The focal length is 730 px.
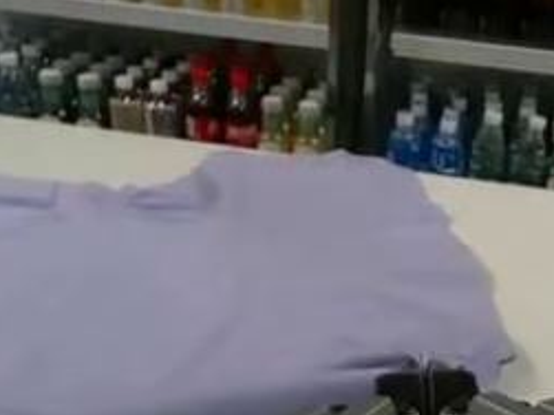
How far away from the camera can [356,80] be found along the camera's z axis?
4.214 ft

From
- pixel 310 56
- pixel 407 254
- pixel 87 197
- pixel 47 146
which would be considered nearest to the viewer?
pixel 407 254

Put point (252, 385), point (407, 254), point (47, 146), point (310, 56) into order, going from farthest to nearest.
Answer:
1. point (310, 56)
2. point (47, 146)
3. point (407, 254)
4. point (252, 385)

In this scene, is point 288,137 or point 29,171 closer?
point 29,171

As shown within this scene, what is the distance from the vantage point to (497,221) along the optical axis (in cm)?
48.9

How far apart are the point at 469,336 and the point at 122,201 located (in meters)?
0.25

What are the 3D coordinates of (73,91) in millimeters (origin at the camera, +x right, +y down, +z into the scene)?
(-382, -222, 1584)

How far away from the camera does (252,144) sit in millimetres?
1484

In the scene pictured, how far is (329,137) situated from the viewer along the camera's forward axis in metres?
1.36

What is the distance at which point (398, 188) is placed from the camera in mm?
532

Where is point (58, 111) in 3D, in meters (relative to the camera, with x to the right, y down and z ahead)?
(-0.411, -0.183, 1.584)

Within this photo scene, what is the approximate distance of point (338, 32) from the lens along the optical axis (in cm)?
126.2

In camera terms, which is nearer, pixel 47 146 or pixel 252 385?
pixel 252 385

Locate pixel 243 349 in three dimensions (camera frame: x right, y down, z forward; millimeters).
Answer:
(-15, 69, 364)

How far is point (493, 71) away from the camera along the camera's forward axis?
1.52m

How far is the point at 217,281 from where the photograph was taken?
0.42 m

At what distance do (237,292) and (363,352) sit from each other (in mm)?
87

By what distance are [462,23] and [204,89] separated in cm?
50.5

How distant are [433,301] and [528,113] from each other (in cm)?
107.0

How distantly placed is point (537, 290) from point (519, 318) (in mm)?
34

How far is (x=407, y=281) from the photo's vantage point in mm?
419

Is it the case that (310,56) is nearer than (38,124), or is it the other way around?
(38,124)

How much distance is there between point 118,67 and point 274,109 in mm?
383
